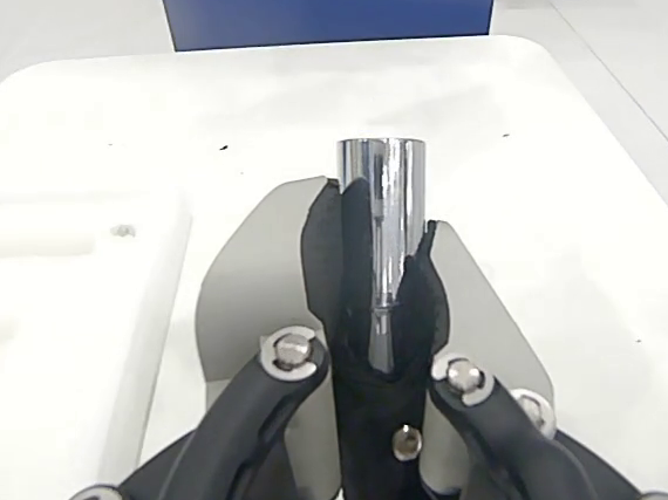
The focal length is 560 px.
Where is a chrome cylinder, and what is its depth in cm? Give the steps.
Position in the image: (383, 217)
Opposite edges: (381, 138), (381, 371)
Size in pixels = 371 - 138 = 233 px
Physical size ~ 4.7 cm
Distance = focal length * physical size / size in pixels = 560 * 4.7 / 233 = 11.3 cm
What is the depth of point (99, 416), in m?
0.272
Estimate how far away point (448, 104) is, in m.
0.556
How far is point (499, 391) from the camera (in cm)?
8.7
